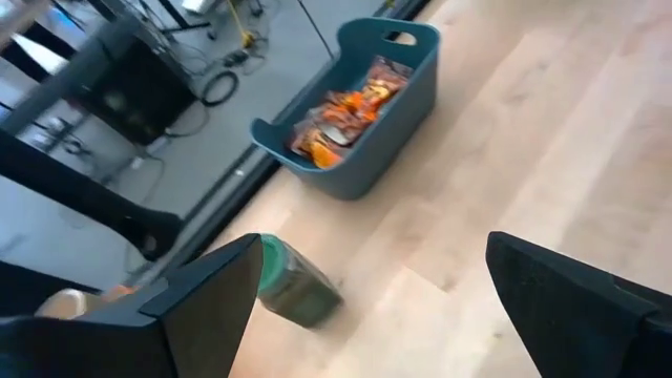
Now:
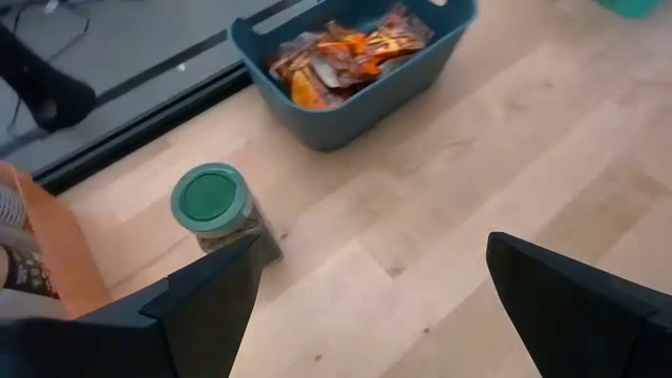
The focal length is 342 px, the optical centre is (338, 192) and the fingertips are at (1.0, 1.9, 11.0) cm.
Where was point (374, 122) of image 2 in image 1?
[391, 159]
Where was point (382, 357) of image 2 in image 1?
[462, 372]
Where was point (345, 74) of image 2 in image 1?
[349, 129]
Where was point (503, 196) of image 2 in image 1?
[534, 182]
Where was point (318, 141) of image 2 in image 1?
[345, 192]
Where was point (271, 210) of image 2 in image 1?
[323, 264]
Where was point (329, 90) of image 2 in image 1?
[343, 147]
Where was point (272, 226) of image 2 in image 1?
[327, 277]
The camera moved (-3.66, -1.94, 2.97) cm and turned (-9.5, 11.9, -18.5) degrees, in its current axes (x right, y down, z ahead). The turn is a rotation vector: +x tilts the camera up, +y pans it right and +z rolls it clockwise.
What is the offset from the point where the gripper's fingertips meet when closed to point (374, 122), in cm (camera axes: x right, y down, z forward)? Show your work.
In image 1: (391, 159)
Lens distortion: small
Corrected for the turn = (391, 159) rotated by (9.5, -11.9, 18.5) degrees = (338, 110)
Disparity in x = 338 - 374 = -36 px
Pixels from centre = 338 - 338 = 0 px
Depth = (focal length * move right - pixels from centre * move ahead) / disparity = (342 * (-3.66) - 0 * 2.97) / (-36) = (-1251.72 - 0) / (-36) = -1251.72 / (-36) = 34.8 cm
Right of the camera = (x - centre x) * depth / focal length = (374 - 338) * 34.8 / 342 = 3.7 cm
Down from the camera = (y - centre y) * depth / focal length = (122 - 192) * 34.8 / 342 = -7.1 cm
From the fingertips = (right, down, depth) - fingertips = (3.7, -7.1, 34.8) - (1.0, 1.9, 11.0) = (2.7, -9.0, 23.8) cm
Between the fingers? no
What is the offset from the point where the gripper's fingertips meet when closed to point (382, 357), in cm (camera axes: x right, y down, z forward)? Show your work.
In image 1: (462, 372)
Lens distortion: small
Corrected for the turn = (462, 372) rotated by (9.5, -11.9, 18.5) degrees = (334, 316)
Disparity in x = 334 - 382 = -48 px
Pixels from centre = 334 - 338 = -4 px
Depth = (focal length * move right - pixels from centre * move ahead) / disparity = (342 * (-3.66) - (-4) * 2.97) / (-48) = (-1251.72 - (-11.88)) / (-48) = -1239.84 / (-48) = 25.8 cm
Right of the camera: about 3.4 cm
Down from the camera: about 12.6 cm
From the fingertips = (right, down, depth) - fingertips = (3.4, 12.6, 25.8) - (1.0, 1.9, 11.0) = (2.4, 10.7, 14.8) cm
Between the fingers? no
